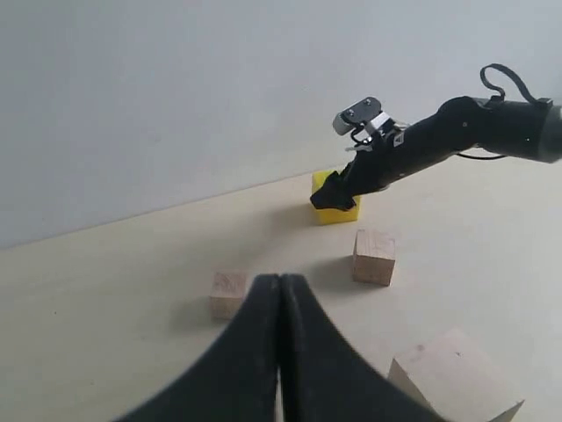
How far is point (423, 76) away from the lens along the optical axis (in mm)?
773

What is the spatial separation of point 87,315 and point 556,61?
0.985 meters

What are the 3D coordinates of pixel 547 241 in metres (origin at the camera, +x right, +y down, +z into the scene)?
(0.396, 0.074, 0.645)

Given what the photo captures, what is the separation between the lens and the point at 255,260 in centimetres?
60.4

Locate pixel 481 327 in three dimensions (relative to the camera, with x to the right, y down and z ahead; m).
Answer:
(0.241, 0.162, 0.520)

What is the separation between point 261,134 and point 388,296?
31.4cm

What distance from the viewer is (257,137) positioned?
69.4 centimetres

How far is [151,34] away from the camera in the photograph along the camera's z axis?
542mm

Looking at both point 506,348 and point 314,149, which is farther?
point 314,149

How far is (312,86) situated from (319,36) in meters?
0.077

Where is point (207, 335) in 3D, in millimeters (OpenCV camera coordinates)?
(-84, 168, 506)

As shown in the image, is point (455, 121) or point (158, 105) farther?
point (158, 105)

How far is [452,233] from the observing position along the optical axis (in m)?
0.657

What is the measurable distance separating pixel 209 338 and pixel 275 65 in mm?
386

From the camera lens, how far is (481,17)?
0.754m

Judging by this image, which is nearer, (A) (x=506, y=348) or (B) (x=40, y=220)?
(A) (x=506, y=348)

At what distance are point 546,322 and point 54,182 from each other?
65.6 centimetres

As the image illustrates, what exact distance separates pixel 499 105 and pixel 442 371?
25.9 centimetres

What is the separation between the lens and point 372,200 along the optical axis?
2.358 feet

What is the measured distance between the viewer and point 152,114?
0.599m

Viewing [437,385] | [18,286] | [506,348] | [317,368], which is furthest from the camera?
[18,286]

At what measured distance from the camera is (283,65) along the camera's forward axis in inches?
25.29

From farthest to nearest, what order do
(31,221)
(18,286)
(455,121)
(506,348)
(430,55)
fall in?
(430,55), (31,221), (18,286), (506,348), (455,121)
